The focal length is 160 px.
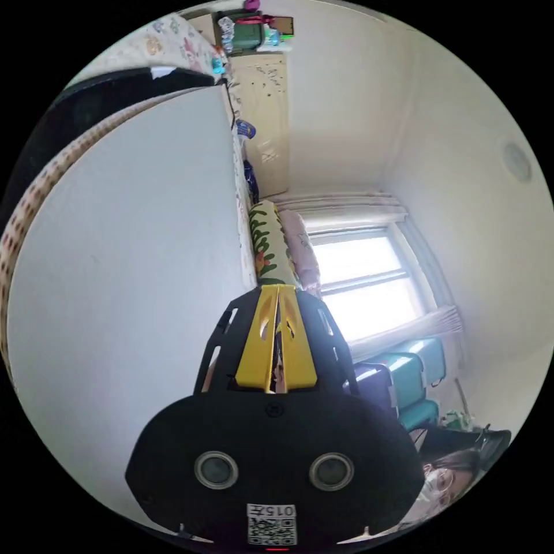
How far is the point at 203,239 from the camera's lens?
1.112 ft

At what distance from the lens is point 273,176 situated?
2.673 meters

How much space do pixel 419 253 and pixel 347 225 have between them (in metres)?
1.642

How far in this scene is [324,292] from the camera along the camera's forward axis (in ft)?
8.668

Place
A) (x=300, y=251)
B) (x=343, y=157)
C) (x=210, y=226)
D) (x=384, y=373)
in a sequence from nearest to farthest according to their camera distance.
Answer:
1. (x=210, y=226)
2. (x=384, y=373)
3. (x=300, y=251)
4. (x=343, y=157)

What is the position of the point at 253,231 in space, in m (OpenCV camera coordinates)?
(-0.285, -0.561, 1.725)

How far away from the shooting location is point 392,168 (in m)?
2.579

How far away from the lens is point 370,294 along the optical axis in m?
2.609

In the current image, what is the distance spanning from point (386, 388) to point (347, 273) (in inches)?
79.21

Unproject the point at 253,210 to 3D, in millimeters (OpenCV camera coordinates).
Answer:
(-307, -878, 1849)

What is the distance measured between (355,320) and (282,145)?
3143 millimetres

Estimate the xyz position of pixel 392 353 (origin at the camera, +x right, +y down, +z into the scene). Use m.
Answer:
(1.434, 0.890, 1.640)

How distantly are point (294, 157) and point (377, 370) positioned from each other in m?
3.363

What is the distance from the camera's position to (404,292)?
8.422 ft

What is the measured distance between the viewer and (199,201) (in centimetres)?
34.0

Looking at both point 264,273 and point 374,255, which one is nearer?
point 264,273

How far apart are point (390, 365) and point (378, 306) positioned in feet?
4.322

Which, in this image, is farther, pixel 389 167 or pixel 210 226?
pixel 389 167

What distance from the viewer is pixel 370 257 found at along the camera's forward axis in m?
2.899

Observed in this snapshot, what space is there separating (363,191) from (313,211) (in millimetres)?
1488

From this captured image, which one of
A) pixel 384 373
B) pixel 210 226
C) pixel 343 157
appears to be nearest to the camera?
pixel 210 226

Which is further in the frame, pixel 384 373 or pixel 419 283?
pixel 419 283

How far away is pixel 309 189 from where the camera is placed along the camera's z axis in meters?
3.048
